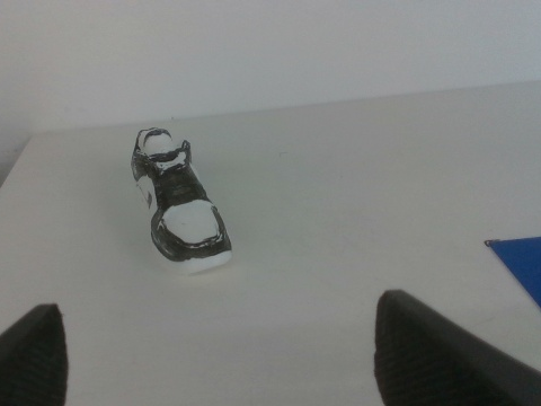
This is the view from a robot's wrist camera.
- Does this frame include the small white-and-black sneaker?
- Yes.
